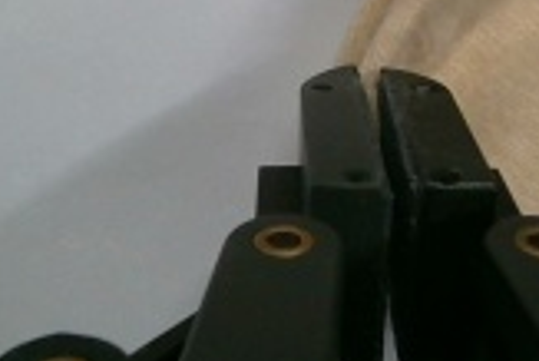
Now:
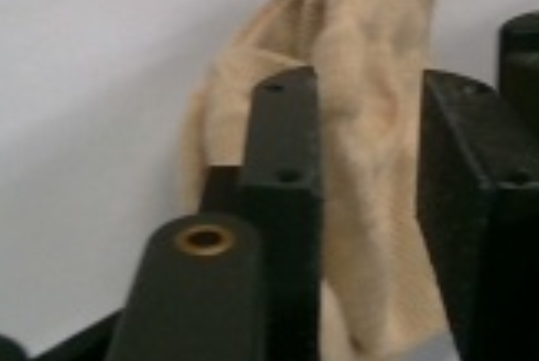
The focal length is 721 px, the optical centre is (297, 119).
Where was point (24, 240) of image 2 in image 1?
[140, 156]
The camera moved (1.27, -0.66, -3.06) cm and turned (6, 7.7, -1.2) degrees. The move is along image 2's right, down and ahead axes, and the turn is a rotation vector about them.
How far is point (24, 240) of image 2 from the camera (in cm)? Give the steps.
Same point in image 1: (140, 156)
Lens distortion: small
Without the rotation = (140, 156) rotated by (-6, -7.7, 1.2) degrees = (31, 231)
Disparity in y = 231 - 240 = -9 px, too small to triangulate
Depth ≈ 14.4 cm
